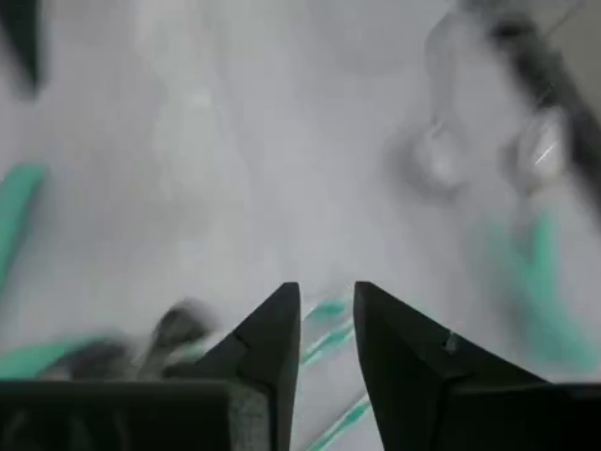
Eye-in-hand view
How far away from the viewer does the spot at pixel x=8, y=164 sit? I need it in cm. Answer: 26.7 cm
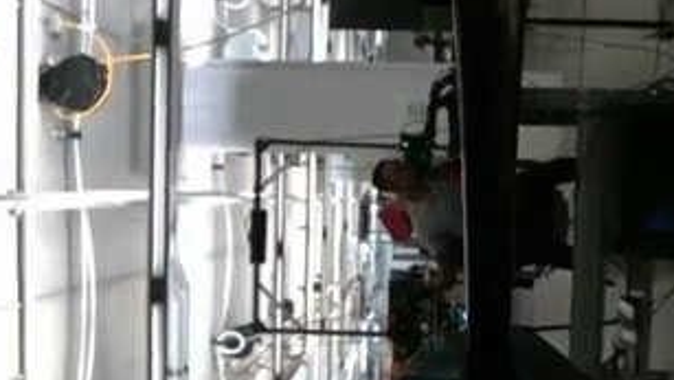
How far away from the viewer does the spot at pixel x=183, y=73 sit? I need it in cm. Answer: 375.8 cm
